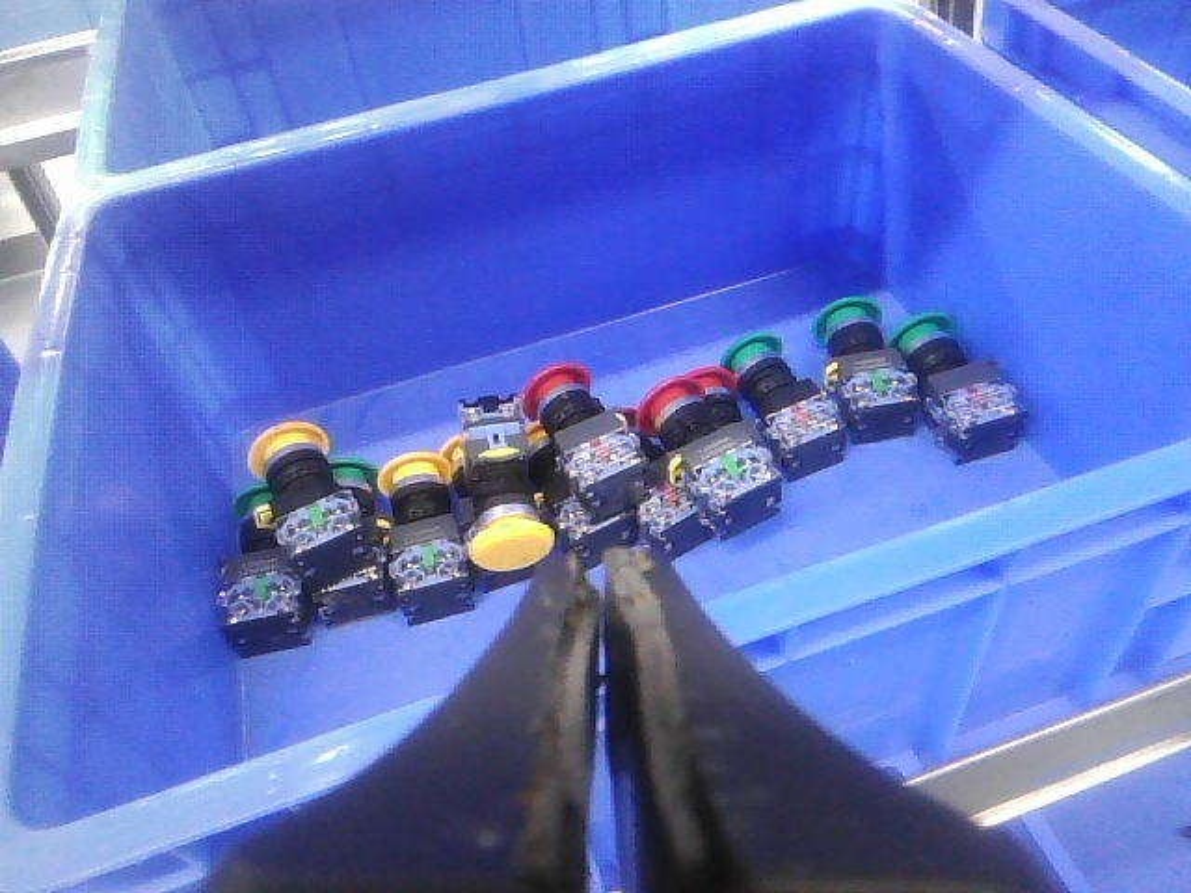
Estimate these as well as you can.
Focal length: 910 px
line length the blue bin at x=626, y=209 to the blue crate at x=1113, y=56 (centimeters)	24.1
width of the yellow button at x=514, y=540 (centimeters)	3.7
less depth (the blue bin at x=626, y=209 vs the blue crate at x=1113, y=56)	blue crate
